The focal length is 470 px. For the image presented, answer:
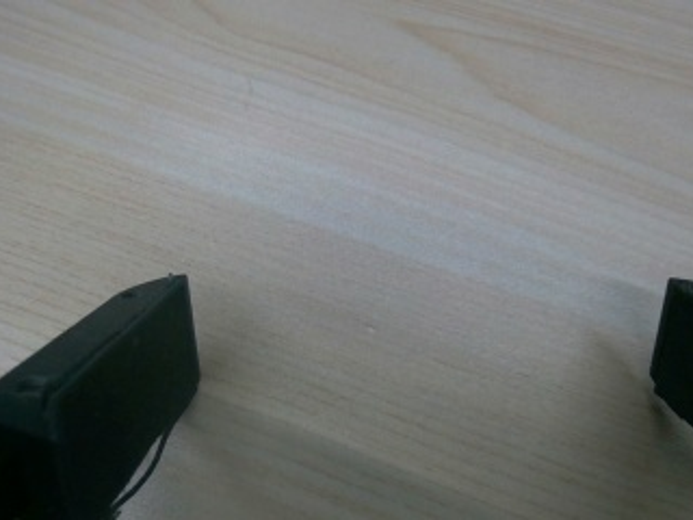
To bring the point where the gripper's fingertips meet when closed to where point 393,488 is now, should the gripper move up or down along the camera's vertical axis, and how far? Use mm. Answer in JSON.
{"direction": "down", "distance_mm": 38}

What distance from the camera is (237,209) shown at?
115 mm

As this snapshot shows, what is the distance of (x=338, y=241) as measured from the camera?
0.362 feet

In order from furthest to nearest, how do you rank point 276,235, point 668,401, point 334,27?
point 334,27 > point 276,235 > point 668,401

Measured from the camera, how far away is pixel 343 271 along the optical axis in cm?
10.8

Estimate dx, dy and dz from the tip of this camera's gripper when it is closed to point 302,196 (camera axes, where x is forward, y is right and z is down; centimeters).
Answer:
(0.4, -2.8, -2.2)

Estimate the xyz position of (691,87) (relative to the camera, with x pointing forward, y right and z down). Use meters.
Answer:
(0.124, 0.096, -0.048)

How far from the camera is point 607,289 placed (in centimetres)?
10.3

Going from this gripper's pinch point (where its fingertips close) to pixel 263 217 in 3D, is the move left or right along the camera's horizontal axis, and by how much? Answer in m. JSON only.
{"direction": "left", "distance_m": 0.037}

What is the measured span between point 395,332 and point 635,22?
0.119 metres

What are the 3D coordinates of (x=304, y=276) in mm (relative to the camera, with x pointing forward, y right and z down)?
(108, -9, 4)

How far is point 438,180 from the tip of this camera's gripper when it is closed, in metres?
0.027

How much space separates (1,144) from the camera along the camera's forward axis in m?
0.125

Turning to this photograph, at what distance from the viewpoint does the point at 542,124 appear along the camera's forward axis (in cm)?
12.1

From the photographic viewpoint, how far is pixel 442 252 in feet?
0.356

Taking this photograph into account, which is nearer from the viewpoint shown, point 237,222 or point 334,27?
point 237,222

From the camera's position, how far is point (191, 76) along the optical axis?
0.131 meters

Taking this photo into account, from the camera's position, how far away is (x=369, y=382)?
9.8 cm

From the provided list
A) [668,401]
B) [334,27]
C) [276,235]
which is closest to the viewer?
[668,401]

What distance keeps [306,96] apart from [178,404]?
0.084m

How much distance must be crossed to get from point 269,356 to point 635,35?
0.136 m

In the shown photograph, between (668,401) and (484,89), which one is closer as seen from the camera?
(668,401)

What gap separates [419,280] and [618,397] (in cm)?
4.9

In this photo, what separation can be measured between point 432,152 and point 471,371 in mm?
55

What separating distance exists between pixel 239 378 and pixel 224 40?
0.095 metres

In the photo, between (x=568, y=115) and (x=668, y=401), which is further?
(x=568, y=115)

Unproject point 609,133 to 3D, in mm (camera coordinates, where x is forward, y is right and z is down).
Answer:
(119, 69, -33)
